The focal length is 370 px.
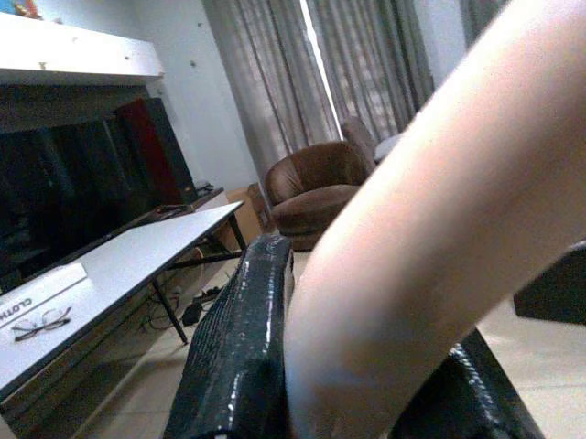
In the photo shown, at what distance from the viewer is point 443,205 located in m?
0.062

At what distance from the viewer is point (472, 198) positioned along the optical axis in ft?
0.198

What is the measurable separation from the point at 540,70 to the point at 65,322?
1.052m

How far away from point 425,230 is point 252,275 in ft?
0.107

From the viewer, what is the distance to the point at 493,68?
6.1 cm

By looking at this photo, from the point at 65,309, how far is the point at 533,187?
3.729 ft

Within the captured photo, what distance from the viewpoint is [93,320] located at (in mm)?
854

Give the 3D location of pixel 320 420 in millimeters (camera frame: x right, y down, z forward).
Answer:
(5, 34, 61)

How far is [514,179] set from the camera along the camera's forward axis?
58 mm

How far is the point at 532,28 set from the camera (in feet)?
0.187

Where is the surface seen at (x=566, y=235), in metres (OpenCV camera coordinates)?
(0.046, 0.003, 0.061)

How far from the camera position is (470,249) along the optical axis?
0.062 metres

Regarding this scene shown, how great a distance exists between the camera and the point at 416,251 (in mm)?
64

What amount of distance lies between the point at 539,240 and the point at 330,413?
45 millimetres

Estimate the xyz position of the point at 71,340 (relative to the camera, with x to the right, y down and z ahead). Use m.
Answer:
(-0.469, 0.267, 0.785)

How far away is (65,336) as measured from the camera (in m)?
0.816
